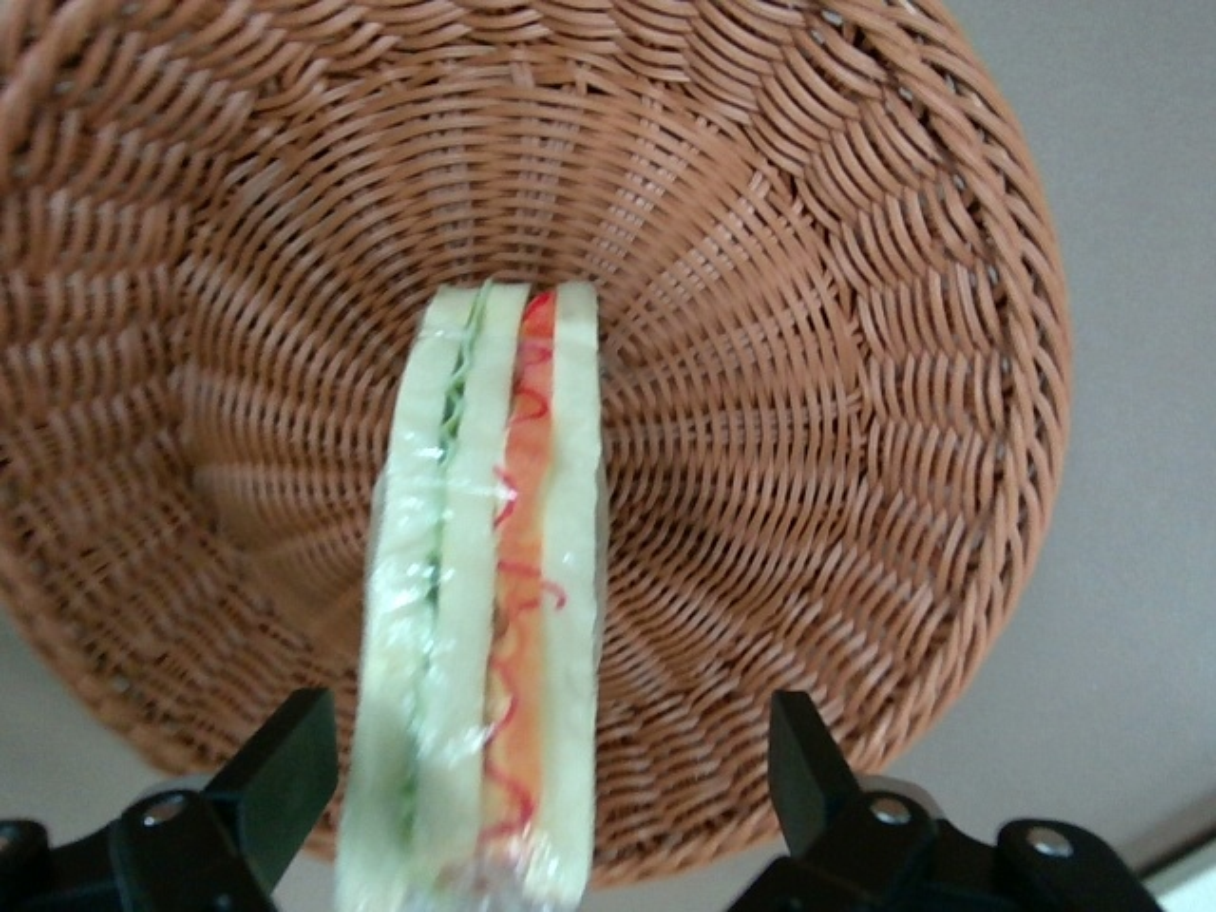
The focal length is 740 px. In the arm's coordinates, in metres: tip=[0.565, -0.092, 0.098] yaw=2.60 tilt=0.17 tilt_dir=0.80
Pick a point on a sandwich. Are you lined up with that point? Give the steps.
Sandwich: at (485, 608)
Where the gripper would land: (558, 701)
Error right in the picture ≈ -0.016 m
Error up in the picture ≈ 0.022 m
Picture right, in the arm's axes = (cos(yaw), sin(yaw)) = (cos(2.60), sin(2.60)) = (-0.857, 0.516)
Picture up, in the arm's axes = (-sin(yaw), cos(yaw)) = (-0.516, -0.857)
Move = error right * picture right + error up * picture up = -0.016 * (-0.857, 0.516) + 0.022 * (-0.516, -0.857) = (0.002, -0.027) m
Goal = tip + move = (0.565, -0.092) + (0.002, -0.027) = (0.567, -0.119) m
Distance to move = sqrt(0.002^2 + (-0.027)^2) = 0.027 m
Lined up (within 0.02 m)? 0.027 >= 0.02, so no
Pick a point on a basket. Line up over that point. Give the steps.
Basket: at (817, 380)
Where the gripper would land: (558, 701)
Error right in the picture ≈ 0.073 m
Error up in the picture ≈ 0.053 m
Picture right, in the arm's axes = (cos(yaw), sin(yaw)) = (cos(2.60), sin(2.60)) = (-0.857, 0.516)
Picture up, in the arm's axes = (-sin(yaw), cos(yaw)) = (-0.516, -0.857)
Move = error right * picture right + error up * picture up = 0.073 * (-0.857, 0.516) + 0.053 * (-0.516, -0.857) = (-0.090, -0.008) m
Goal = tip + move = (0.565, -0.092) + (-0.090, -0.008) = (0.475, -0.100) m
Distance to move = sqrt((-0.090)^2 + (-0.008)^2) = 0.090 m
Lined up to begin with (within 0.02 m)? 0.090 >= 0.02, so no
